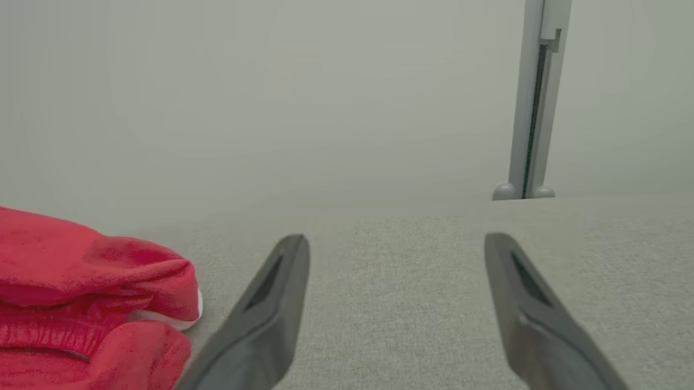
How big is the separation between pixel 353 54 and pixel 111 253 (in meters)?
0.530

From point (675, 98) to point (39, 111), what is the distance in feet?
3.438

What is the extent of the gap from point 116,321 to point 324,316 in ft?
0.405

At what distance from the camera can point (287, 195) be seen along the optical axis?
2.709 feet

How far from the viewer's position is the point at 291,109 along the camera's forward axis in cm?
75.5

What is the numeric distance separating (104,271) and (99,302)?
0.023 metres

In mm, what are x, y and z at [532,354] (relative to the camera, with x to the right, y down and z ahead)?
(31, 27, 71)

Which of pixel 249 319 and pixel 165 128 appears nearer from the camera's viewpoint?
pixel 249 319

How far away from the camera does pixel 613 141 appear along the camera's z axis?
72.2cm

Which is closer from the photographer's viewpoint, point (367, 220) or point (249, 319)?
point (249, 319)

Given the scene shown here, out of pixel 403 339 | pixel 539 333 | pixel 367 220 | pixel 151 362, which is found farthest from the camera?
pixel 367 220

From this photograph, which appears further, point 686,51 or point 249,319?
point 686,51

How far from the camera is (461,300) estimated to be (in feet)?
1.003

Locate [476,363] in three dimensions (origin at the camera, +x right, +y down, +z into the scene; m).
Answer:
(0.076, 0.100, 0.253)

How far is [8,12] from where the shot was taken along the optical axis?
28.22 inches

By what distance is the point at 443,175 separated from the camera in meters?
0.788

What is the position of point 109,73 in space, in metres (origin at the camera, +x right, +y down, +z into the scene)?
(-0.366, -0.188, 0.749)

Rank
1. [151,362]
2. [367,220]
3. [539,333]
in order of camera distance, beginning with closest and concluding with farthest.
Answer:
1. [539,333]
2. [151,362]
3. [367,220]

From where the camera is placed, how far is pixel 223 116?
0.769 m

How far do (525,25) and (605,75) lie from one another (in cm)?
15.7

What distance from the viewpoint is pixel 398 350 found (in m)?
0.271

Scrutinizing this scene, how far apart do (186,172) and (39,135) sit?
0.240 metres

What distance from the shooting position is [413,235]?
41.0cm
